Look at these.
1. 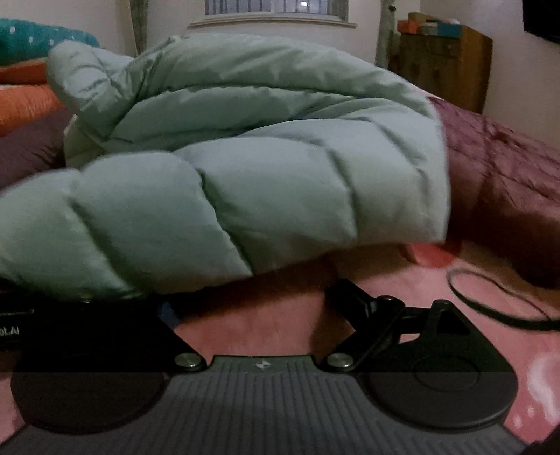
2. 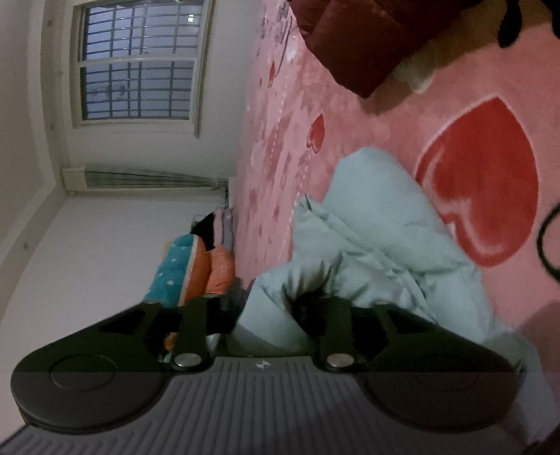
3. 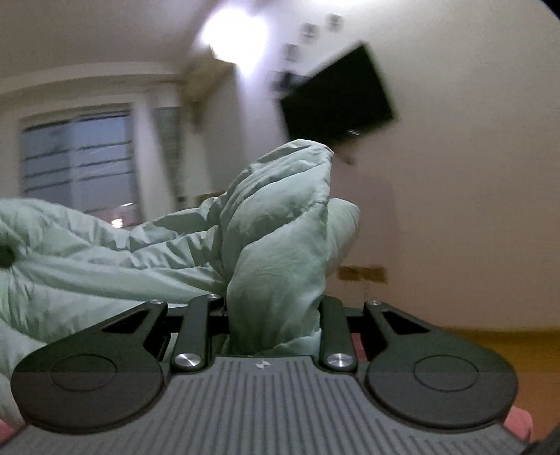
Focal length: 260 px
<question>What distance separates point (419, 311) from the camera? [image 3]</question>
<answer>110.3 cm.</answer>
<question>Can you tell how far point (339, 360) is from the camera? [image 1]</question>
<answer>6.1 cm.</answer>
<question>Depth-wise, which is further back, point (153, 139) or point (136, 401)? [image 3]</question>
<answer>Point (153, 139).</answer>
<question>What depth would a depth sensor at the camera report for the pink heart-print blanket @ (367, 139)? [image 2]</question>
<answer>21.5 cm.</answer>
